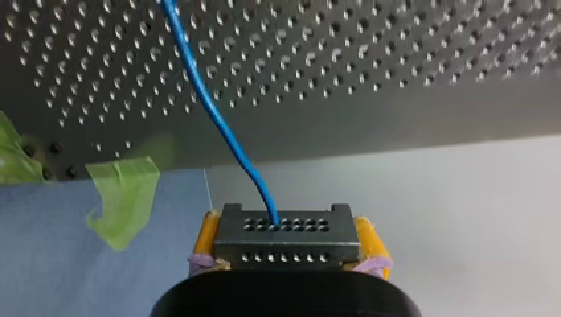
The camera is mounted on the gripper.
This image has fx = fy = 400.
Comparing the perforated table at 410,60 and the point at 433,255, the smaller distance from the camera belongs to the perforated table at 410,60.
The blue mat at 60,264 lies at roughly 55.9 cm from the camera.
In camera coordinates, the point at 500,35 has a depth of 29.1 cm.
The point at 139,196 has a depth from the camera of 40.0 cm.
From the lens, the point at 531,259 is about 66.3 cm away.
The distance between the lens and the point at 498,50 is 29.8 cm.
